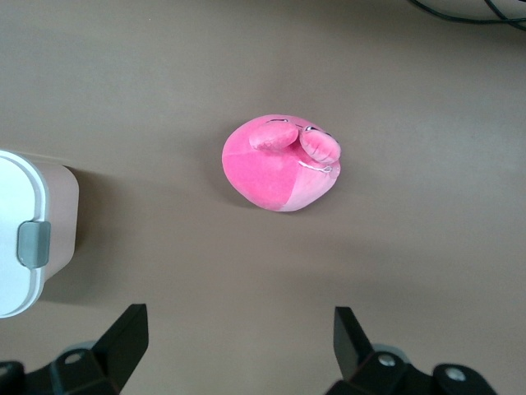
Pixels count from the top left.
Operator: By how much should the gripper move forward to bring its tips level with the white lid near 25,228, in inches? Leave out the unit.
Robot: 10.3
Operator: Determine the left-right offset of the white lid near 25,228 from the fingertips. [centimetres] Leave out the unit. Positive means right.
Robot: -30.7
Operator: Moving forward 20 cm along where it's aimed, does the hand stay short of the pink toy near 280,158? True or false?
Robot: True
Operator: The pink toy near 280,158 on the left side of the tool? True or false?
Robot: False
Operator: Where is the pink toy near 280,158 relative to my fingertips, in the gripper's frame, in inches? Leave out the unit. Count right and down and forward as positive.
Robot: [1.4, -3.3, 10.9]
